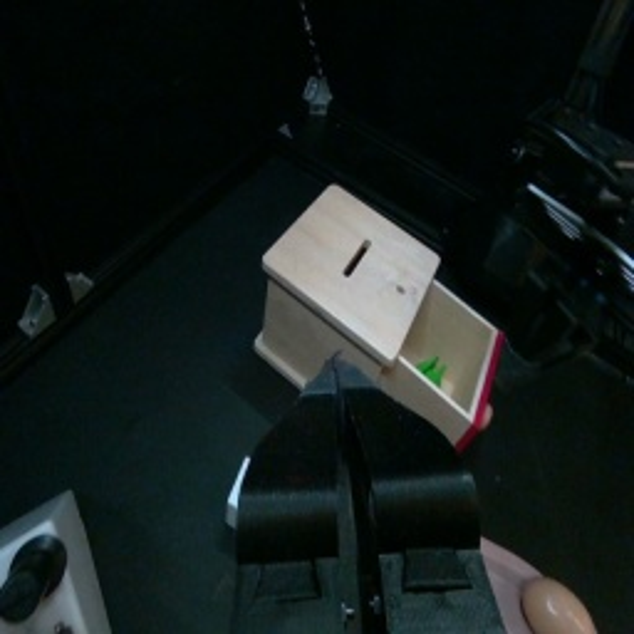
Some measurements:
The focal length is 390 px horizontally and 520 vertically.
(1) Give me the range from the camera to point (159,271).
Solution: Around 0.481m
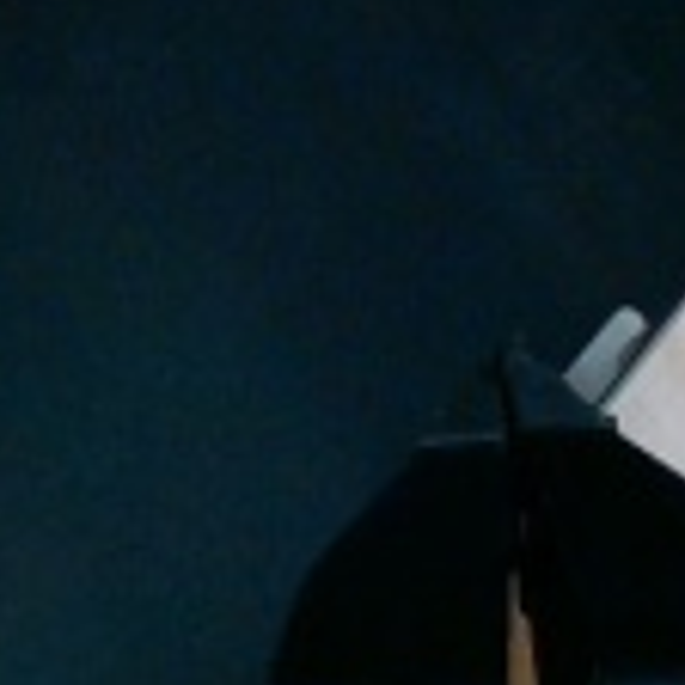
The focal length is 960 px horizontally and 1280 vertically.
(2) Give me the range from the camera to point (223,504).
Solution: Around 0.239m
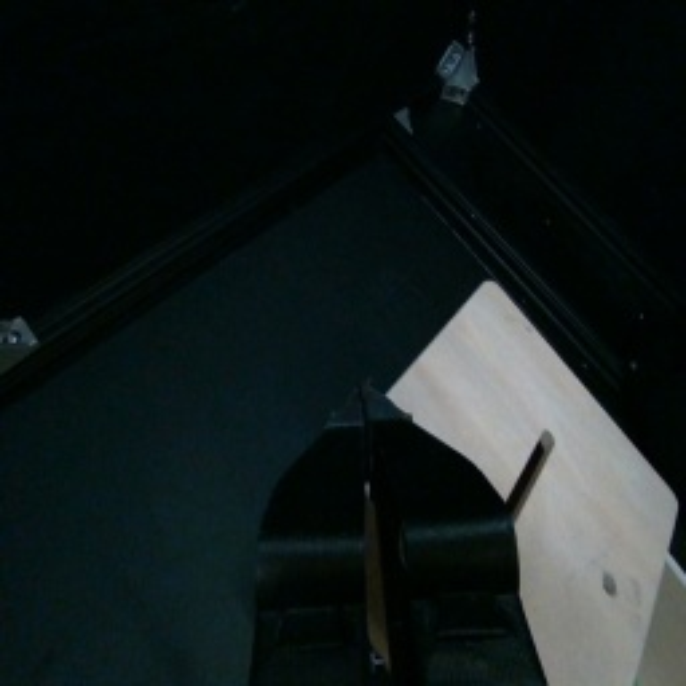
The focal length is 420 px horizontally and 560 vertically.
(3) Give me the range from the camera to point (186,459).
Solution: Around 0.271m
